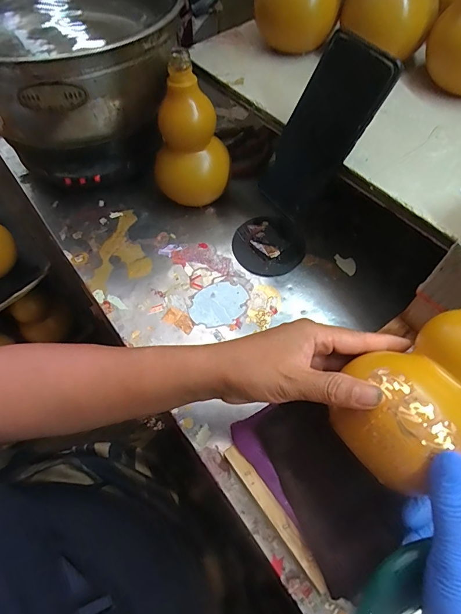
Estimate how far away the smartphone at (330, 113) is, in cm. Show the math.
Edge pixels: (372, 46), (276, 207)
Physical size parallel to the image plane ≈ 18.4 cm
Size in the image = √((372 - 276)² + (207 - 46)²) = 187 px
Focal length ≈ 370 px
Depth = focal length × physical size / size in the image = 370 × 18.4 / 187 = 36.4 cm
